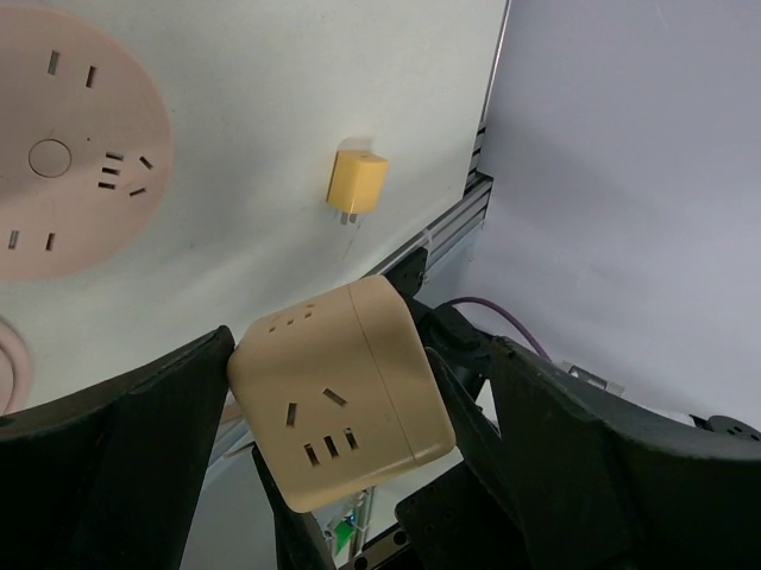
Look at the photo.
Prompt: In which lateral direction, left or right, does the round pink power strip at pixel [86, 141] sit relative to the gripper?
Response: left

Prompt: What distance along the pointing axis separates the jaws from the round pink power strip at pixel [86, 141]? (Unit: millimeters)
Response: 73 millimeters

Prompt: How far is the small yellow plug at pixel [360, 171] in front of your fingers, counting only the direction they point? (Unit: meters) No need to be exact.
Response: 0.21 meters

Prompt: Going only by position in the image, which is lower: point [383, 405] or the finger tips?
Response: point [383, 405]

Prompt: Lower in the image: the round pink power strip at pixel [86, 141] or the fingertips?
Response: the fingertips

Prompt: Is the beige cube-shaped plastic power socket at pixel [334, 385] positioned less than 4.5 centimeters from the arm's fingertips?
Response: yes

